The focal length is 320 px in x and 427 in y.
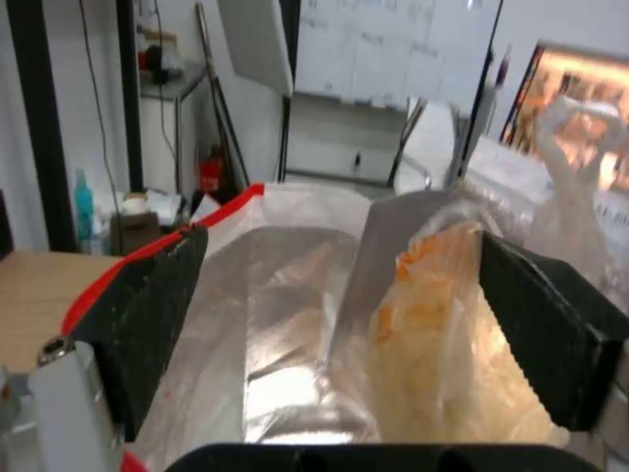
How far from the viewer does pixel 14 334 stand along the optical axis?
477mm

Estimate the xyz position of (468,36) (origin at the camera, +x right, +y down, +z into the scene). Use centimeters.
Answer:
(134.5, -130.5, 277.6)

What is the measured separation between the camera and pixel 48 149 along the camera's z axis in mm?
706

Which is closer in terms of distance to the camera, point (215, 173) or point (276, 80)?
point (276, 80)

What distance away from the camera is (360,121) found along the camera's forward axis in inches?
119.32

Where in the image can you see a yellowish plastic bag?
(445, 354)

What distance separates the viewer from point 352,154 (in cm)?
313.3

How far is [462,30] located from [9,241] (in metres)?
3.143

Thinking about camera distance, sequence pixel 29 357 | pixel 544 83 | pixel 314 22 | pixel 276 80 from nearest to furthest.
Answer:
pixel 29 357, pixel 544 83, pixel 276 80, pixel 314 22

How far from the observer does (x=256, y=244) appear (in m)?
0.271

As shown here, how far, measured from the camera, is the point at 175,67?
200.0 cm

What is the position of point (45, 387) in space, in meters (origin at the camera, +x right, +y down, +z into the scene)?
(-0.055, 0.024, 0.064)

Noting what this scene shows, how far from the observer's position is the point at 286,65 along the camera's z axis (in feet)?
4.985

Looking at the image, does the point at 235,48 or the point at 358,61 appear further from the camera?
the point at 358,61

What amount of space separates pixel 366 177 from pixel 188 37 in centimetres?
184.2

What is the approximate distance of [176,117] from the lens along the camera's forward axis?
1.686m

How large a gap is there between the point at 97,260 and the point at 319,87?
2280 mm

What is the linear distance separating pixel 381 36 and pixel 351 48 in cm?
27.0
